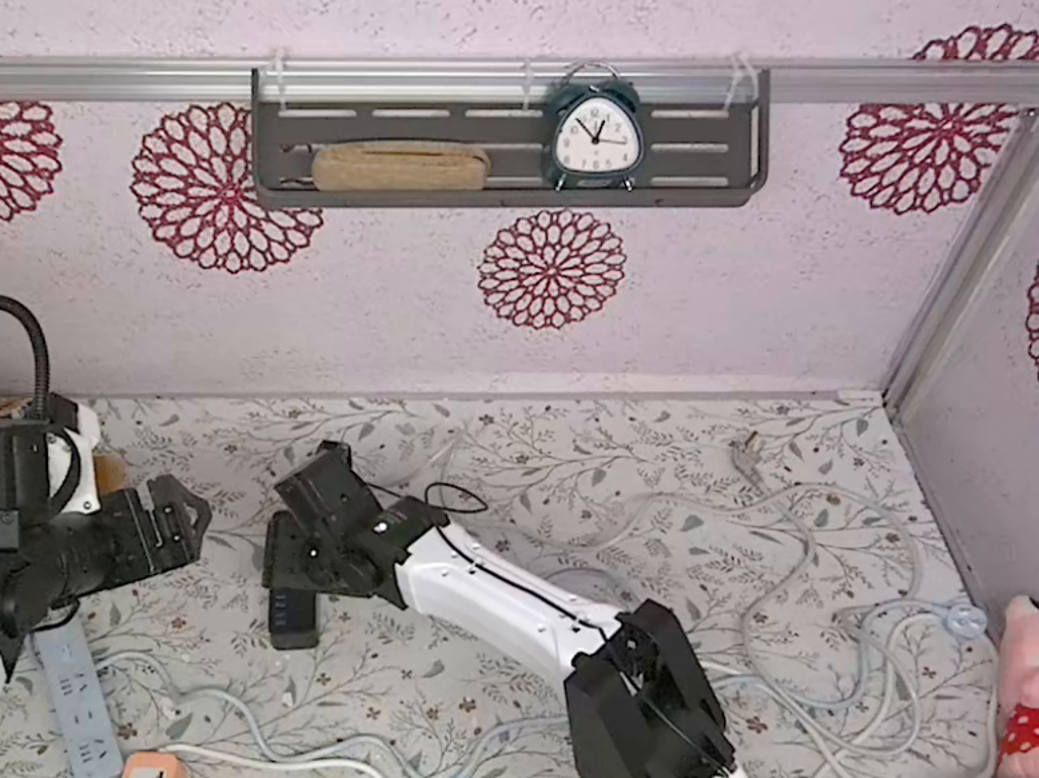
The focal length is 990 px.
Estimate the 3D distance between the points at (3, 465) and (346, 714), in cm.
48.7
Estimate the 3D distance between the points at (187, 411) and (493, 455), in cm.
38.3
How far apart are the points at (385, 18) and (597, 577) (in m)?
0.59
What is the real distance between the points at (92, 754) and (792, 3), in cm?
94.0
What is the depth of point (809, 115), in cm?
100.3
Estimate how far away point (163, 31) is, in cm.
92.8
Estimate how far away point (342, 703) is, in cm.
97.9
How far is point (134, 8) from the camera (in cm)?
91.1
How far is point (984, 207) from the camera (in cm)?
105.7
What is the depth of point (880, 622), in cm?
103.4
